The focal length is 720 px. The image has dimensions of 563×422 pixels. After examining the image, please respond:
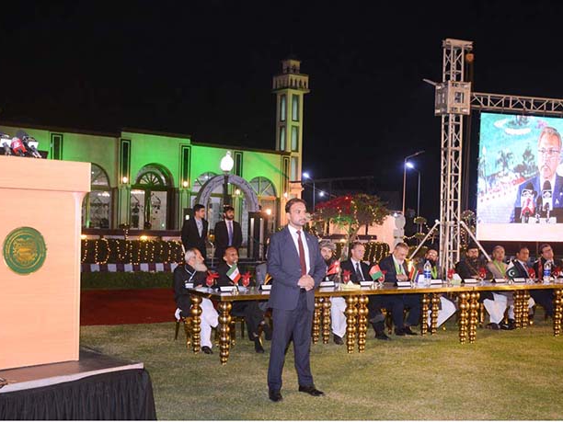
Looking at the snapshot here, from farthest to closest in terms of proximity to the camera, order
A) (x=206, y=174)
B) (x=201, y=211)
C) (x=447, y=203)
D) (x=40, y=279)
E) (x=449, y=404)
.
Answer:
1. (x=206, y=174)
2. (x=447, y=203)
3. (x=201, y=211)
4. (x=449, y=404)
5. (x=40, y=279)

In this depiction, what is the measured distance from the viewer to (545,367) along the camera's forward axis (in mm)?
6796

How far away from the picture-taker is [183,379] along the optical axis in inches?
236

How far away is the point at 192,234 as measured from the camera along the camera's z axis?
9709 mm

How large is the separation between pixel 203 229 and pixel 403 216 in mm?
15214

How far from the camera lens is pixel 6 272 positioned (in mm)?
2822

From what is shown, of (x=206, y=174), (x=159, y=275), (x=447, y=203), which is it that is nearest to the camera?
(x=447, y=203)

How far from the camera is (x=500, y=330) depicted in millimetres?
9357

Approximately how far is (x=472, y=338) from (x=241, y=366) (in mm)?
3038

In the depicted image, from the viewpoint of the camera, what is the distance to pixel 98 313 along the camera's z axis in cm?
1018

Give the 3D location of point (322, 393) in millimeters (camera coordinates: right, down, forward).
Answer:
(309, 1375, 5459)

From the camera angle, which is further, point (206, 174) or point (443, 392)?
point (206, 174)

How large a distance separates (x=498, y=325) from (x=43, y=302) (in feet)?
25.3

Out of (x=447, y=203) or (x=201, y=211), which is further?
(x=447, y=203)

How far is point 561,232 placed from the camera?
52.0 feet

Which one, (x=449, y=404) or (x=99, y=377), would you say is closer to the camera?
(x=99, y=377)

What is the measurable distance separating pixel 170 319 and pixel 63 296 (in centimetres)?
708

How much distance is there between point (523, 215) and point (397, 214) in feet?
27.8

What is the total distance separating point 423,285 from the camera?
8346mm

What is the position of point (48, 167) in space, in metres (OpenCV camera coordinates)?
(-0.94, -0.17, 2.91)

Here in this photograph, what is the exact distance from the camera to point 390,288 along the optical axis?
792 centimetres

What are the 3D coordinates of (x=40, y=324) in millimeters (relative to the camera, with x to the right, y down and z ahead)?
(-989, 465, 2956)

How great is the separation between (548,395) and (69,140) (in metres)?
17.1
